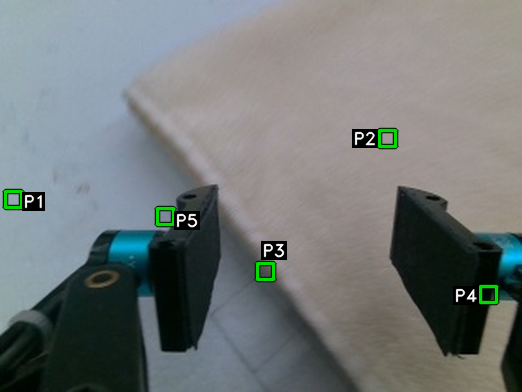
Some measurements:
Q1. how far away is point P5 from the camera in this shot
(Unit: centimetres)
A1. 14.4 cm

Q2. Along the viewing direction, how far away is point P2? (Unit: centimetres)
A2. 16.1 cm

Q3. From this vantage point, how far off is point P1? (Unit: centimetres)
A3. 14.9 cm

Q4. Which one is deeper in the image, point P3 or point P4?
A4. point P3

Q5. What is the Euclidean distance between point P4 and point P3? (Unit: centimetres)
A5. 7.8 cm

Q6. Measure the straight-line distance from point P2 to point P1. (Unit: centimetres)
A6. 16.4 cm

